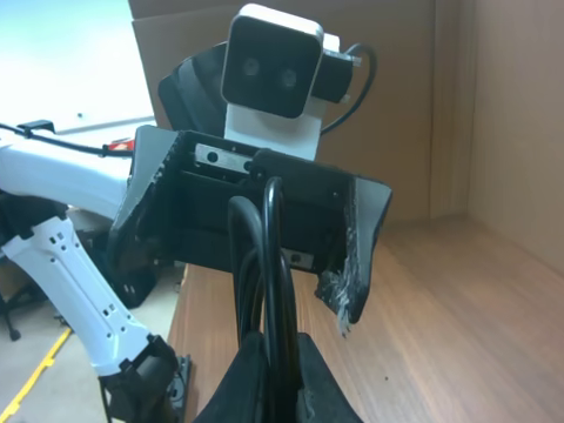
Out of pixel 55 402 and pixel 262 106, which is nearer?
pixel 262 106

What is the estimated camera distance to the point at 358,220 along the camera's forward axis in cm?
16.1

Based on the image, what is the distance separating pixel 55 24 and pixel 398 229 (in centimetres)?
216.9

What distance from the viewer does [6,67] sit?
7.001 ft

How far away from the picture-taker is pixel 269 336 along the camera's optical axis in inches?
3.09

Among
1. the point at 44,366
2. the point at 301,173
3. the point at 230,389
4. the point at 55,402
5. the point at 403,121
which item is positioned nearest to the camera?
the point at 230,389

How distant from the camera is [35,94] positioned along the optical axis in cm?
219.8

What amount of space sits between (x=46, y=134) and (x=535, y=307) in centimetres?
80.7

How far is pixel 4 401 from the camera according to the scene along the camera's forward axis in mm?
1829

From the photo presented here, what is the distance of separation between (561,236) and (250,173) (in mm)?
790

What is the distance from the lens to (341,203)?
7.89 inches

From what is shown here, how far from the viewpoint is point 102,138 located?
2311 millimetres

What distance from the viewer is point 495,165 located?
2.925ft

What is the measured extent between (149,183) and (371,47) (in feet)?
2.833

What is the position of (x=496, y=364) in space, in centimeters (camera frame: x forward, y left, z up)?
(58.7, -33.3, -23.8)

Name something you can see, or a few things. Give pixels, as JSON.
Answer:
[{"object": "cords", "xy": [267, 264]}]

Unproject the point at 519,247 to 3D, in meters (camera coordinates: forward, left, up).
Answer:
(0.870, -0.547, -0.082)

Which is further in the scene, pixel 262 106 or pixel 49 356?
pixel 49 356
